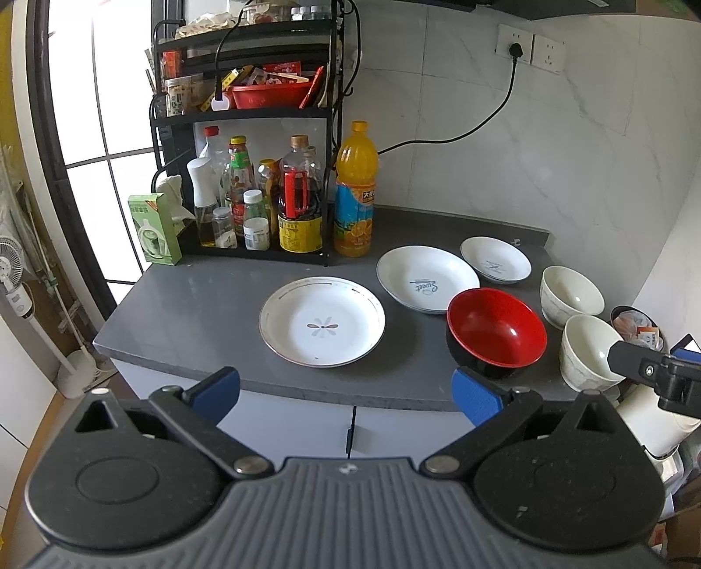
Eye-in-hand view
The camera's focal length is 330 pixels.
The distance between the lens and the spot at (114, 248) is 103 centimetres.
The distance from the camera to the spot at (493, 261) is 73 centimetres.
From where the picture was taken, the spot at (596, 253) is about 82 centimetres away.
The spot at (284, 148) sits deeper in the scene than the spot at (373, 59), by 15 centimetres.
Judging by eye, the spot at (140, 391) is 54 centimetres from the camera.
Along the camera's viewing axis, the spot at (339, 29) is 52 centimetres out.
